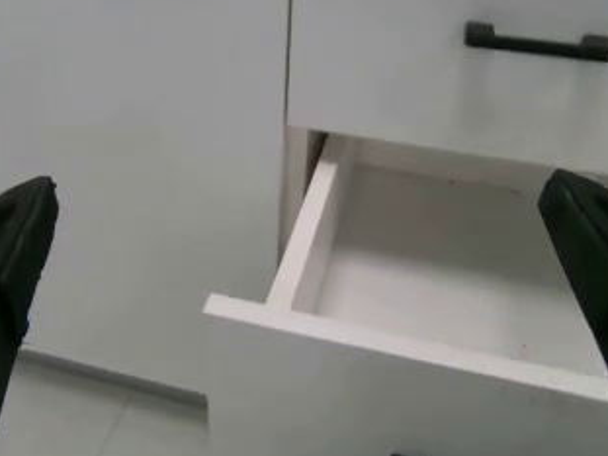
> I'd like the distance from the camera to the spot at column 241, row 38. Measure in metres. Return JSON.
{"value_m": 0.521}
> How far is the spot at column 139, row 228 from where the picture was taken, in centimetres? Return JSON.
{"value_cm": 66.4}
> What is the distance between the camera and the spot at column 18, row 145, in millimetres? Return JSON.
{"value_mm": 635}
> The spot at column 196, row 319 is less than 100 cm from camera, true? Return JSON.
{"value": true}
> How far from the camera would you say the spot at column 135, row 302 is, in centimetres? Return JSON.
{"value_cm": 73.4}
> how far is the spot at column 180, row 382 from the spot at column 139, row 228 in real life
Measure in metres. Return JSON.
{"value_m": 0.241}
